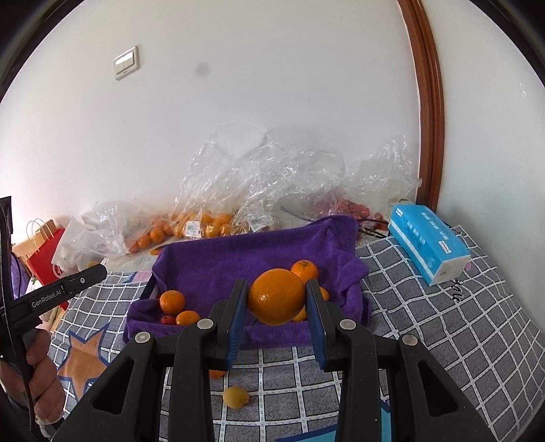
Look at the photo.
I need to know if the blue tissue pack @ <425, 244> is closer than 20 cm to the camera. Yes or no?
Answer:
No.
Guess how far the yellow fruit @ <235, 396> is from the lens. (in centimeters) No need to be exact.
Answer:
16
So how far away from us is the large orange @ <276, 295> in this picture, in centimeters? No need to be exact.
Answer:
10
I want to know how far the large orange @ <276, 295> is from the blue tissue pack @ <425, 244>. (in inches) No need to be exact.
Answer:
11
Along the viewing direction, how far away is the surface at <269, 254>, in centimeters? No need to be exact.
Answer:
38
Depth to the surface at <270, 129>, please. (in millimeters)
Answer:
452
